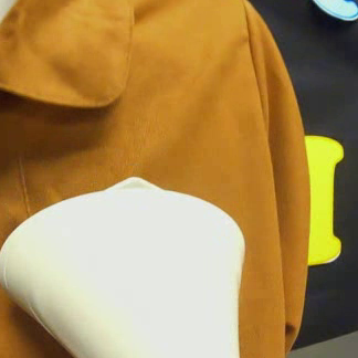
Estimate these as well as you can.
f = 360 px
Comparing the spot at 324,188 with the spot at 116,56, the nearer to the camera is the spot at 116,56.
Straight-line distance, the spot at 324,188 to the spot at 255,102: 64 cm.
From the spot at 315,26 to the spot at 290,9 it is 8 cm.
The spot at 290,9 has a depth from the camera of 69 cm.
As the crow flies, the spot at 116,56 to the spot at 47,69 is 3 cm.
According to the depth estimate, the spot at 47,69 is 14 cm from the camera.
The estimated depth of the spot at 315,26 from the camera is 72 cm.
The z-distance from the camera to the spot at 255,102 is 20 cm.
